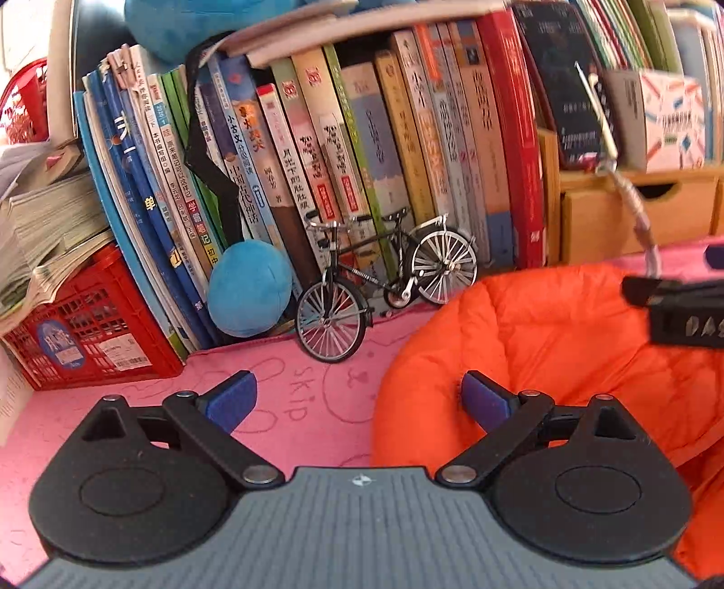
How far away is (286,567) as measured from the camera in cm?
3.6

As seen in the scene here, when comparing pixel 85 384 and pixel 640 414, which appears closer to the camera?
pixel 640 414

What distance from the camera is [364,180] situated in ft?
0.869

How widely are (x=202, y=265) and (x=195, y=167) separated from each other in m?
0.086

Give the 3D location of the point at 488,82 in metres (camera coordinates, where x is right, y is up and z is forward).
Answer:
(0.099, 0.164, 0.212)

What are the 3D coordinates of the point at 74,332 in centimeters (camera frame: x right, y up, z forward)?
(-32.0, -4.4, 27.5)

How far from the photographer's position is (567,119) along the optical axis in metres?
0.216

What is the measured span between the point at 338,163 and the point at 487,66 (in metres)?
0.144

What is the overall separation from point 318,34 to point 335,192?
0.129 meters

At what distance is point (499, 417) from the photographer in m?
0.103

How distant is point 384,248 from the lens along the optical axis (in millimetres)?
280

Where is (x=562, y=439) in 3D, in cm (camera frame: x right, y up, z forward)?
(5.9, -4.3, 8.0)

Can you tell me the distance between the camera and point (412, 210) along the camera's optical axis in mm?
283

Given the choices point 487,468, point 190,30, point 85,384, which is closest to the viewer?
point 487,468

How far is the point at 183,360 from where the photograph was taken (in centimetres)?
29.3

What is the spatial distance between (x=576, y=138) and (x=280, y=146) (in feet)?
0.798

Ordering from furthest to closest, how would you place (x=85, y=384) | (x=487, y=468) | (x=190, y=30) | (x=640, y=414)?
(x=85, y=384)
(x=190, y=30)
(x=640, y=414)
(x=487, y=468)

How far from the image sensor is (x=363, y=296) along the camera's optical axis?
25.4 cm

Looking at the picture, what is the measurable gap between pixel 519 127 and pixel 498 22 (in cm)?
8.2

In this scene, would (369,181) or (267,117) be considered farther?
(369,181)

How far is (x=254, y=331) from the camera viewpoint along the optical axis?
0.827 feet

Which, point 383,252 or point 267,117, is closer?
point 267,117

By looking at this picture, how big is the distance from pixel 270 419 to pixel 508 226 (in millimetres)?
247
